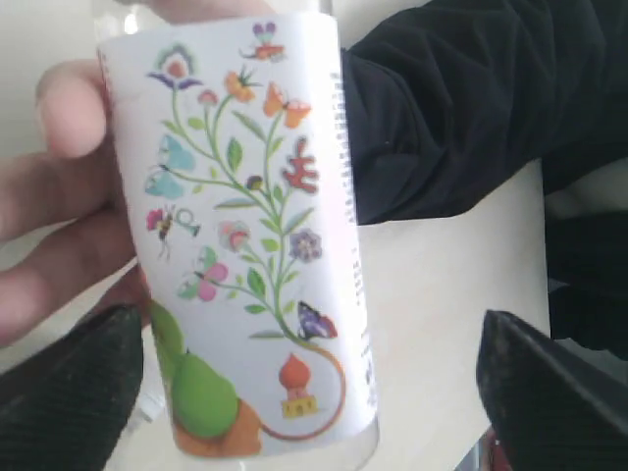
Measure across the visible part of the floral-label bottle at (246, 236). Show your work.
Physical size ≈ 5.3 cm
Opposite edges: (136, 249), (355, 225)
Apparent size = √((355 - 136)² + (249 - 225)²) = 220 px
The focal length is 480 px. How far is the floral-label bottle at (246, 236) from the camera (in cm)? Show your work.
Depth = focal length × physical size / apparent size = 480 × 5.3 / 220 = 11.6 cm
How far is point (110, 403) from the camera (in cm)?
10.3
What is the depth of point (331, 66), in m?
0.11
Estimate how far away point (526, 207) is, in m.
0.57
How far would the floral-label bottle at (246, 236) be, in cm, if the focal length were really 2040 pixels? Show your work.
Depth = focal length × physical size / apparent size = 2040 × 5.3 / 220 = 49.1 cm
